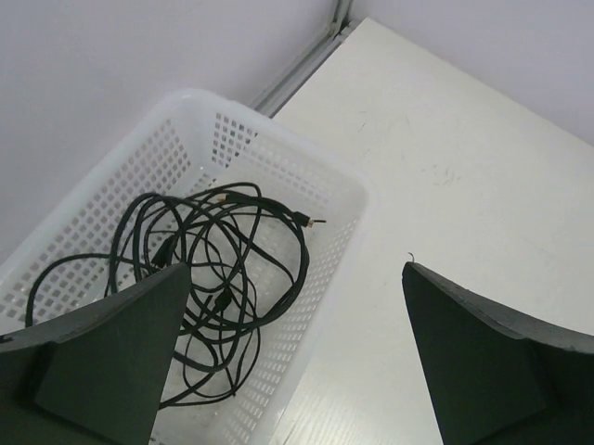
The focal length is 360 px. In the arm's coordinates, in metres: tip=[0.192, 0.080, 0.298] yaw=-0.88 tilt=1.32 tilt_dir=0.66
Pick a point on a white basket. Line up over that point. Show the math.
White basket: at (200, 139)
Where the gripper would land: (254, 354)
Gap right in the image ~ -0.082 m
Gap up in the image ~ 0.254 m
Image right, in the arm's axes = (cos(yaw), sin(yaw)) = (cos(-0.88), sin(-0.88)) = (0.637, -0.771)
Image up, in the arm's axes = (-sin(yaw), cos(yaw)) = (0.771, 0.637)
Move = gap right * image right + gap up * image up = -0.082 * (0.637, -0.771) + 0.254 * (0.771, 0.637) = (0.144, 0.225) m
Goal = tip + move = (0.192, 0.080) + (0.144, 0.225) = (0.336, 0.305) m
Length of the move = sqrt(0.144**2 + 0.225**2) = 0.267 m
Already lined up (within 0.02 m)? 0.267 >= 0.02, so no
